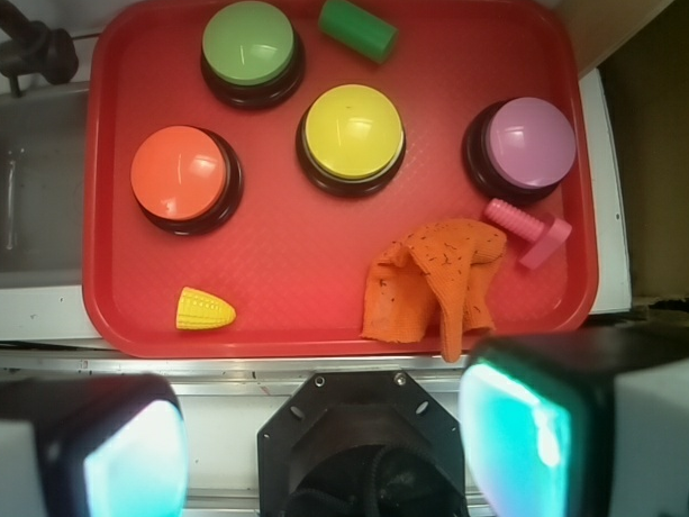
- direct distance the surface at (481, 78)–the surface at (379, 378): 0.26 m
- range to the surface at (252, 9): 0.28 m
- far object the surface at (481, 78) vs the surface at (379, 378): the surface at (481, 78)
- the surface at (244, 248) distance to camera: 0.29 m
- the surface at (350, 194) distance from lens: 0.29 m
